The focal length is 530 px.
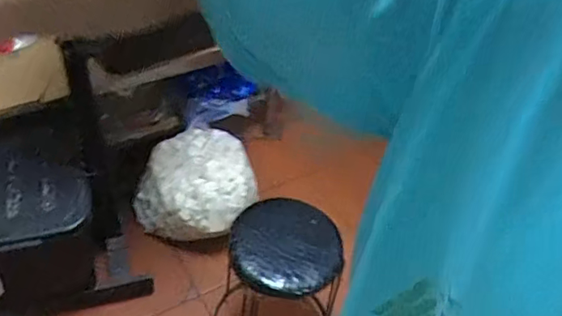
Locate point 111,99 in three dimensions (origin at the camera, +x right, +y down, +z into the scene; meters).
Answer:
(-0.573, -0.198, 1.779)

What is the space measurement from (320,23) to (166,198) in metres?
1.389

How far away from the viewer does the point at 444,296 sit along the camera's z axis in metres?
0.275

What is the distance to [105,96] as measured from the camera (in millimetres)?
1765

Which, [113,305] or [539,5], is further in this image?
[113,305]

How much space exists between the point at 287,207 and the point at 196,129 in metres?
0.595

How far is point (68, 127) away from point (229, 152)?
1.727 feet

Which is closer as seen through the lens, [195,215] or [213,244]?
[195,215]

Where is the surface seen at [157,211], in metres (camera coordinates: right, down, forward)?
(-0.393, 0.169, 1.678)

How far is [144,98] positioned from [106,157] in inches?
9.65

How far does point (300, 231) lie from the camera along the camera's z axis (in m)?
1.329

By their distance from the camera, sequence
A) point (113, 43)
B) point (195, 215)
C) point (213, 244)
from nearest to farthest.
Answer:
point (113, 43) → point (195, 215) → point (213, 244)

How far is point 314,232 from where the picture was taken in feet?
4.391

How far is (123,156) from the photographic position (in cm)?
172.6

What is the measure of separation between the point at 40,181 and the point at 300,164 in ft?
3.023

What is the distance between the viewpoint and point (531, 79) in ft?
0.723

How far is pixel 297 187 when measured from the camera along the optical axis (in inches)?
79.40

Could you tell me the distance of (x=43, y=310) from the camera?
5.003ft

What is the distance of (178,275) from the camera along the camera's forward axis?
5.580ft

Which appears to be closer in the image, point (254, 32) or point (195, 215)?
point (254, 32)

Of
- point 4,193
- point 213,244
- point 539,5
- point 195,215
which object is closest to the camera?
point 539,5

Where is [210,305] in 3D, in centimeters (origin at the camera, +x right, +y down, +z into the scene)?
(-22.6, 47.1, 167.8)

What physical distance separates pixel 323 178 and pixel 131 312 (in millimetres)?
814
